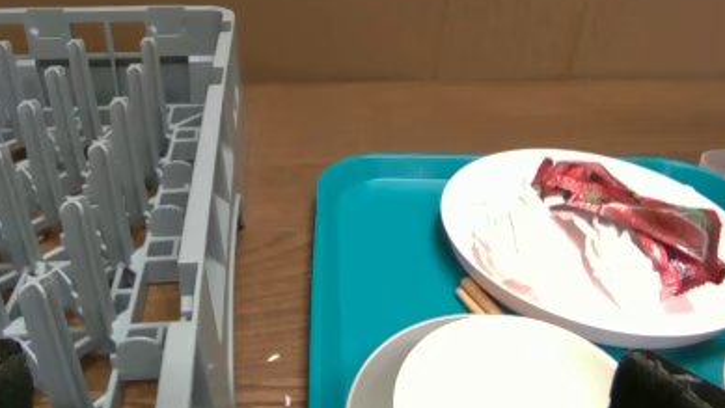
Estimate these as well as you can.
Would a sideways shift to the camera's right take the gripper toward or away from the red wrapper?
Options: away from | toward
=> toward
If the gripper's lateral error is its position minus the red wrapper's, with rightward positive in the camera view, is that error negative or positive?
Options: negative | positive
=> negative
